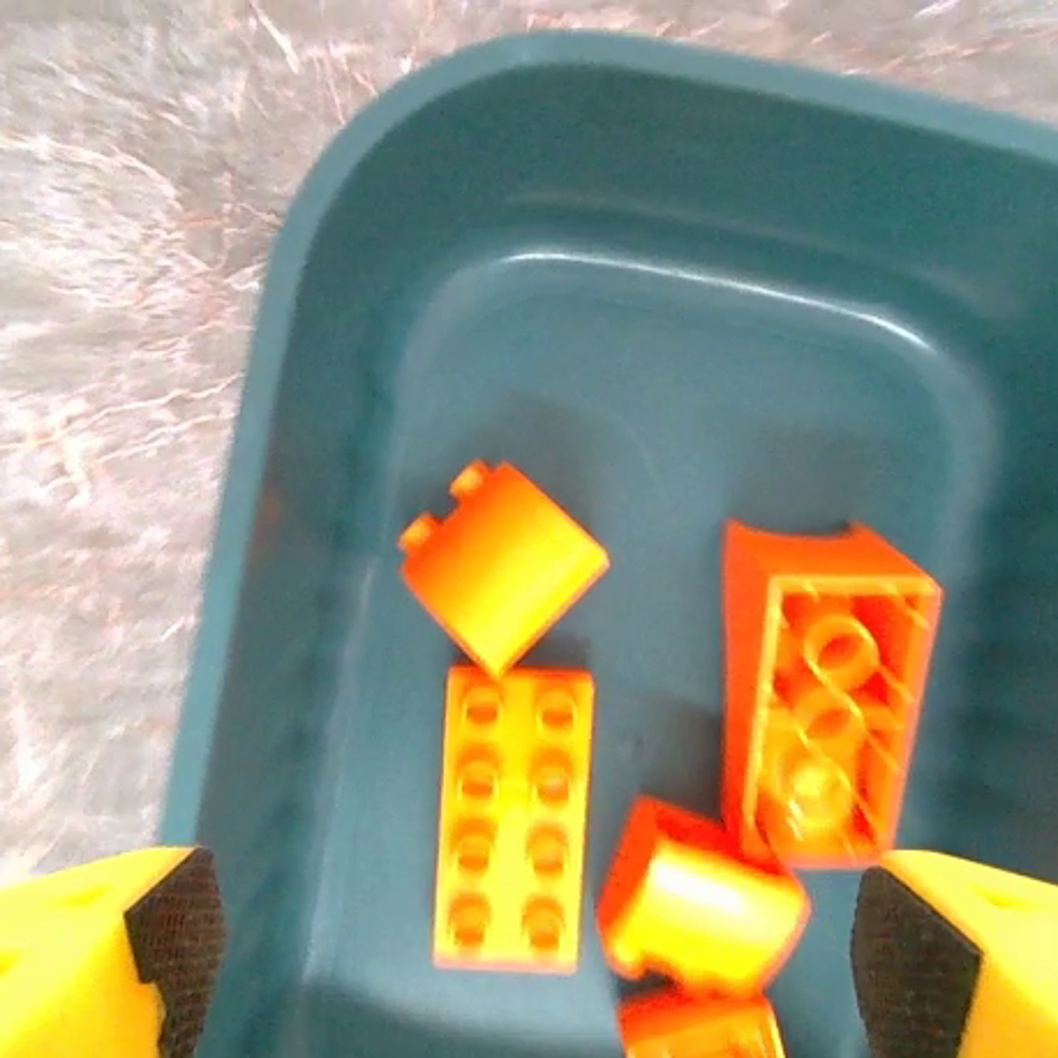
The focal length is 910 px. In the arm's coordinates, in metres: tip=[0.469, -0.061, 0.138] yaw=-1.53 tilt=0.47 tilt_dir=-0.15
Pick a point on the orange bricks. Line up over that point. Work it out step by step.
Orange bricks: pixel (518, 814)
Going straight down, the gripper lands at: (495, 722)
Offset right in the image: about 0.004 m
Offset up in the image: about -0.020 m
Image right, in the arm's axes = (cos(yaw), sin(yaw)) = (cos(-1.53), sin(-1.53)) = (0.041, -0.999)
Image up, in the arm's axes = (-sin(yaw), cos(yaw)) = (0.999, 0.041)
Move = offset right * image right + offset up * image up = 0.004 * (0.041, -0.999) + (-0.020) * (0.999, 0.041) = (-0.020, -0.005) m
Goal = tip + move = (0.469, -0.061) + (-0.020, -0.005) = (0.449, -0.066) m
Distance to move = sqrt((-0.020)^2 + (-0.005)^2) = 0.021 m
Lined up before the move (within 0.02 m)? 0.021 >= 0.02, so no
